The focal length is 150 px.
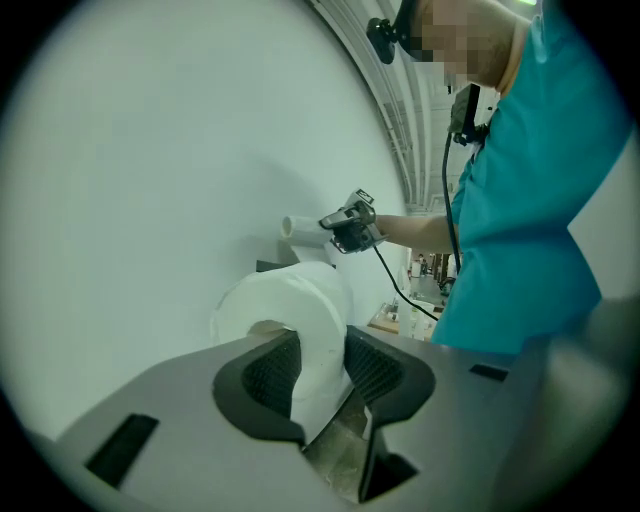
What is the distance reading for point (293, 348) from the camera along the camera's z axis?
83 mm

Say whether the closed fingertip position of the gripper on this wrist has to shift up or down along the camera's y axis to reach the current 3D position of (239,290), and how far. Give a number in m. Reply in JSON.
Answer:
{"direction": "up", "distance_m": 0.031}

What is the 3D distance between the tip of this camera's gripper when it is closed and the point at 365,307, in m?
0.91

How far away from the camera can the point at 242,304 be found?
0.09 meters

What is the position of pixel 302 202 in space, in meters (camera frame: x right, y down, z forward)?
(-0.048, -0.146, 0.395)

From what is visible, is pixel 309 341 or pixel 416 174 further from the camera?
pixel 416 174

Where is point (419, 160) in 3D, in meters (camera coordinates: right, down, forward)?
(1.431, -1.380, 1.732)

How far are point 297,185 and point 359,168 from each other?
555 millimetres

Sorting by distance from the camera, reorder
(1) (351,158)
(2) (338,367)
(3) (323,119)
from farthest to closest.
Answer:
1. (1) (351,158)
2. (3) (323,119)
3. (2) (338,367)

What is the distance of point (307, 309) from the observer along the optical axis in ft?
0.28

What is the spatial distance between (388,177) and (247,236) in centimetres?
176.0

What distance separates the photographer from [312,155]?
0.42 m

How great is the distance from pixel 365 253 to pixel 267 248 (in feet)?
2.19

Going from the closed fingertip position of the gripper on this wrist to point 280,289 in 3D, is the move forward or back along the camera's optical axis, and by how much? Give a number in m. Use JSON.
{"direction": "back", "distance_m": 0.023}

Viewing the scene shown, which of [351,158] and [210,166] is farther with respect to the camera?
[351,158]

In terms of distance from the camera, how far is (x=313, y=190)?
43.3 centimetres

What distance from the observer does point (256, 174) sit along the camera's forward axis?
0.900 feet

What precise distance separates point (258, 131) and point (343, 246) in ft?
1.08

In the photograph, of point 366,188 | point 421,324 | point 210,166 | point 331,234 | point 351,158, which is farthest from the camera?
point 366,188

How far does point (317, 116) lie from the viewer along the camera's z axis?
424 millimetres

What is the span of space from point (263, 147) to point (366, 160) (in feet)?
2.66

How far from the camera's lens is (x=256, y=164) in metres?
0.27

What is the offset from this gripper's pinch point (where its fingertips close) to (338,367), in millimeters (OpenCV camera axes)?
(4, 21, -23)

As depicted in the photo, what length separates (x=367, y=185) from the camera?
0.86m

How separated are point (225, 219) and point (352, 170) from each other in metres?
0.66

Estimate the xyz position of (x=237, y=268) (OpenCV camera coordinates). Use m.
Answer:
(-0.151, 0.023, 0.255)

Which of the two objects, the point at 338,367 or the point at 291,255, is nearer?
the point at 338,367
